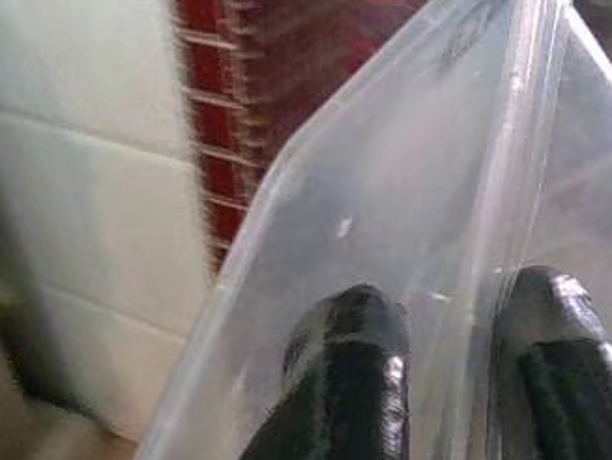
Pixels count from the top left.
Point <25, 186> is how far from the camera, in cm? Seen from the camera, point <25, 186> lies at a depth of 82.0 centimetres.
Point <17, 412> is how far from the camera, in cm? Seen from the camera, point <17, 412> lies at a depth of 89.6 centimetres.
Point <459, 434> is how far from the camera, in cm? Seen from the camera, point <459, 434> lies at a depth of 8.2 centimetres.
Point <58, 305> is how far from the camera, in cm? Seen from the camera, point <58, 305> lies at a depth of 90.8 centimetres.
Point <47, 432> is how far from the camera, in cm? Seen from the camera, point <47, 432> lies at a depth of 94.2 centimetres.
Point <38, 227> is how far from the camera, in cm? Seen from the camera, point <38, 227> lies at a depth of 85.0 centimetres.
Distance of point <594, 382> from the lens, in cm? Along the camera's viewing axis, point <594, 382> is 6.8 centimetres out.
